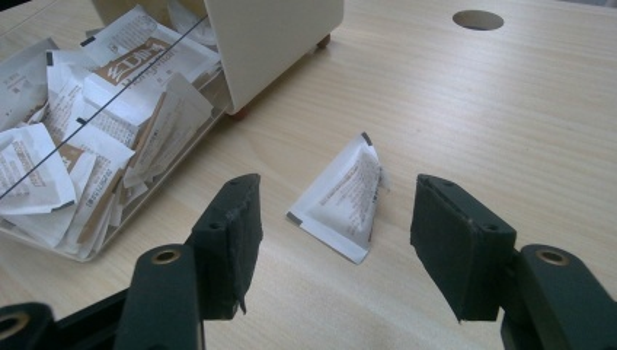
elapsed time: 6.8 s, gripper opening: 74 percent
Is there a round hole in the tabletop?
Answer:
Yes, there is.
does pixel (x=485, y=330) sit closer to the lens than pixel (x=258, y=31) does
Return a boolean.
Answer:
true
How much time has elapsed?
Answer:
The elapsed time is 6.8 s.
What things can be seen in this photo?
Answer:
Paper sachets, a container, a table and gripper fingers
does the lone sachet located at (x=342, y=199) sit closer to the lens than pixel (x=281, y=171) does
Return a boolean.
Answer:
true
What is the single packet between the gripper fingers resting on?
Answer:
It is resting on the light wood-look tabletop.
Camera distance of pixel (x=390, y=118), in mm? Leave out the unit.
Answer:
232
